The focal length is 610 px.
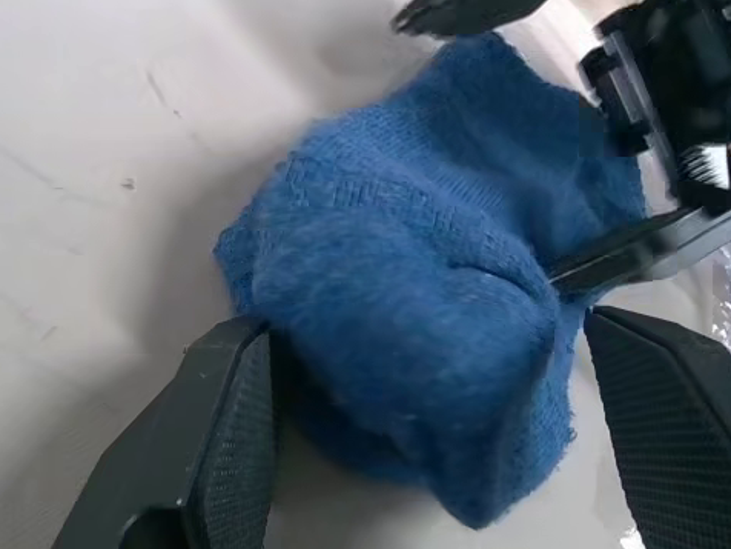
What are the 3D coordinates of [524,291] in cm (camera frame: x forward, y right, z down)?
(10.0, 2.6, 0.3)

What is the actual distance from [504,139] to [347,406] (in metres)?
0.09

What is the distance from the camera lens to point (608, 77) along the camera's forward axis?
0.18 m

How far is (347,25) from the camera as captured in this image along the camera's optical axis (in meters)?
0.17

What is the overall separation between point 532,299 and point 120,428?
6.6cm

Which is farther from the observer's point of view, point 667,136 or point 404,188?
point 667,136

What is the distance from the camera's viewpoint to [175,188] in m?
0.11

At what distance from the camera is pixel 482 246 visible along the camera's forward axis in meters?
0.10

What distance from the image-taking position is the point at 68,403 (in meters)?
0.08

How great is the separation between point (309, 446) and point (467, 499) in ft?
0.09

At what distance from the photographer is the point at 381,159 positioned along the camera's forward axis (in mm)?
121

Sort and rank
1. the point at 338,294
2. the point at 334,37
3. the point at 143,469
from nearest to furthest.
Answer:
the point at 143,469 → the point at 338,294 → the point at 334,37

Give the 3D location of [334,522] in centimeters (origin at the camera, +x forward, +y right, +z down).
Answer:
(9.4, -0.5, 3.9)

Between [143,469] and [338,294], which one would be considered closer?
[143,469]

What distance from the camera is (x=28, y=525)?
0.237 feet

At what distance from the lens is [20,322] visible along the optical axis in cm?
8.4

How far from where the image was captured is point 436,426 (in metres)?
0.09

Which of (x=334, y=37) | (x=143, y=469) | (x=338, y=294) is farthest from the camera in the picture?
(x=334, y=37)

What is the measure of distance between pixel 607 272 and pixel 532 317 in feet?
0.21

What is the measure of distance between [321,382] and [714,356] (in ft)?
0.18

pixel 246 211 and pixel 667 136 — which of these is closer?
pixel 246 211

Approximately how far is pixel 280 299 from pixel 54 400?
0.03 meters

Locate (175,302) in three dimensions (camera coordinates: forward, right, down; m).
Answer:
(0.097, -0.030, 0.004)
